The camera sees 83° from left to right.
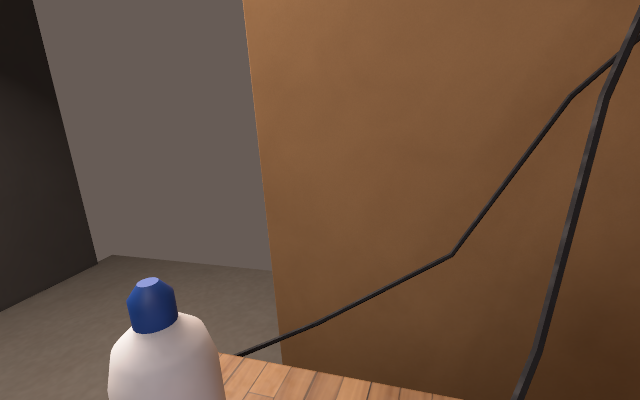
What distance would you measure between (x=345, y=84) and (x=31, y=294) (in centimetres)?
302.3

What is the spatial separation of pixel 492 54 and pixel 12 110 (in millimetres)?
3205

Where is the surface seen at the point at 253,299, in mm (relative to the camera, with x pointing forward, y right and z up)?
(2559, -473, -707)

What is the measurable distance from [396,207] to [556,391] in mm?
916

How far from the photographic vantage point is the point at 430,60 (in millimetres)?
1186

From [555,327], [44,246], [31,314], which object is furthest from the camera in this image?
[44,246]

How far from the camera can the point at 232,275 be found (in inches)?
115.90

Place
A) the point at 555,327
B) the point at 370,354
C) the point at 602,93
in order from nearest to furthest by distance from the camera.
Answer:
the point at 602,93, the point at 555,327, the point at 370,354

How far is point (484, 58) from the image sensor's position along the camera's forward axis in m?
1.135

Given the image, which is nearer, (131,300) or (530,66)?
(131,300)

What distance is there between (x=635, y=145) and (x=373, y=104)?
798 mm

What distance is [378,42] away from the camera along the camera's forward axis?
48.12 inches

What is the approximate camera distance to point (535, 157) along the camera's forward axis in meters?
1.165

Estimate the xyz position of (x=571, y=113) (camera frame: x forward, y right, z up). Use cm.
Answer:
(110.1, 76.9, 26.5)

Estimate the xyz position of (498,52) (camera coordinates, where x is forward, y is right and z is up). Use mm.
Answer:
(1119, 555, 459)

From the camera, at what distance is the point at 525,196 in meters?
1.206

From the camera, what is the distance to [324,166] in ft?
4.616

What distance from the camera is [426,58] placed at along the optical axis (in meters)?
1.188

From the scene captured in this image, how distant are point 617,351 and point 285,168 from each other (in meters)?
1.357

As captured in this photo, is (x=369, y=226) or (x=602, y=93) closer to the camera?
(x=602, y=93)

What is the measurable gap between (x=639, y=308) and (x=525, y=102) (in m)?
0.781

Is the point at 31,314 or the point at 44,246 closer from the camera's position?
the point at 31,314

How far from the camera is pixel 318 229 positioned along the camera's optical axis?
1.491 meters
